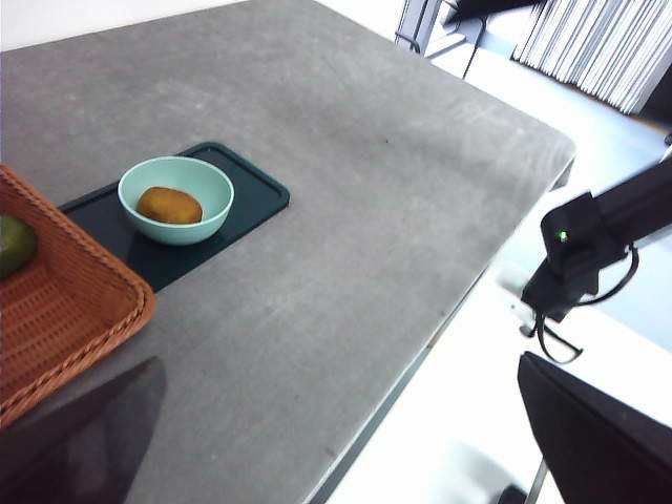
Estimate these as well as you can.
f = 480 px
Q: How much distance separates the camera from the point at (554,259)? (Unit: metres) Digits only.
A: 0.544
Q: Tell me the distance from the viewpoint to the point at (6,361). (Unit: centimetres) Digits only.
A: 41.0
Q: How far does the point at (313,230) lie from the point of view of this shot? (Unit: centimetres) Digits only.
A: 62.5
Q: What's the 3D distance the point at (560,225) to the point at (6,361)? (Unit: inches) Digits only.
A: 21.8
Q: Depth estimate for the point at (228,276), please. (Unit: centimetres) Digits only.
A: 54.2
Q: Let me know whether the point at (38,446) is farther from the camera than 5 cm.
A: yes
